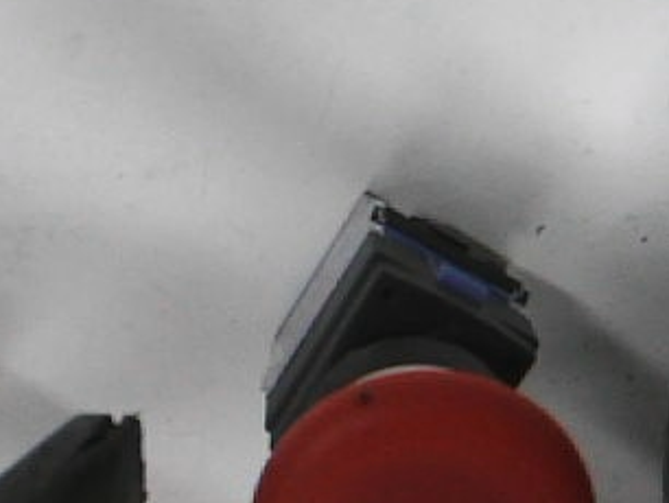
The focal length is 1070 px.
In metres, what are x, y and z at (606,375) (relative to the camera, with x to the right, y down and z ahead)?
(0.050, 0.023, 0.194)

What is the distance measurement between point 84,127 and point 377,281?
0.061 m

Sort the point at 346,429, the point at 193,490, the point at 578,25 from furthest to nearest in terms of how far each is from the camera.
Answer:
1. the point at 193,490
2. the point at 578,25
3. the point at 346,429

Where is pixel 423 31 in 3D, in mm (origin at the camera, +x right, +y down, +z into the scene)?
(15, -36, 176)

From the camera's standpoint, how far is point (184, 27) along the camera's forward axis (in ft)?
0.576

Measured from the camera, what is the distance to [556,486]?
11.5cm

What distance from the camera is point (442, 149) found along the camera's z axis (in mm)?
182

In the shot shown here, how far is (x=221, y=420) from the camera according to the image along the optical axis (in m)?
0.196

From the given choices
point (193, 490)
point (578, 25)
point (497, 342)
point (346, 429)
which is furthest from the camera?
point (193, 490)

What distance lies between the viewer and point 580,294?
190mm

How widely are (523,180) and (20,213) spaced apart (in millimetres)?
85

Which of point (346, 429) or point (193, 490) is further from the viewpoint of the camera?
point (193, 490)

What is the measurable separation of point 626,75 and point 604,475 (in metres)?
0.075

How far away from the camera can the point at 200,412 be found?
19.5 centimetres

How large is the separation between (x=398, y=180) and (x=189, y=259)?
3.9 centimetres

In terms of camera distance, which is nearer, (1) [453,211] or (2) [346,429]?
(2) [346,429]

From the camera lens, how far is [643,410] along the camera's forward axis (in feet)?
0.643

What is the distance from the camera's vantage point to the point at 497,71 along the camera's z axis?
178 millimetres

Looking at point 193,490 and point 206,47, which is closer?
point 206,47

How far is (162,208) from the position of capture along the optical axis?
0.184m

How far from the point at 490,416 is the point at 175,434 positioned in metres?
0.095

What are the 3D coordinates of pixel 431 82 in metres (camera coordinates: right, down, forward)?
(0.016, -0.028, 0.178)

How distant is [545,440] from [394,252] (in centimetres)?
4.9
